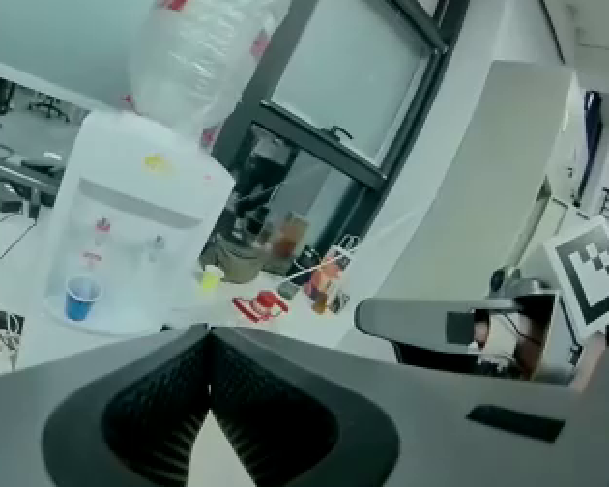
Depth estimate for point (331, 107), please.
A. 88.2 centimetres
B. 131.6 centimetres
B
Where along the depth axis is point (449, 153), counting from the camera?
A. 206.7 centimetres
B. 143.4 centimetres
B
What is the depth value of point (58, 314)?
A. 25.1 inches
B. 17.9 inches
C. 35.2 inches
B
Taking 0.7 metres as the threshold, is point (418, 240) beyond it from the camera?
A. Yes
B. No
A
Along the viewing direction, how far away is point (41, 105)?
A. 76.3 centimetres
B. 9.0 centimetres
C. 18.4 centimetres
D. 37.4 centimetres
A
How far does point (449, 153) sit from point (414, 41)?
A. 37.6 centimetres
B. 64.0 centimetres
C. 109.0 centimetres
B
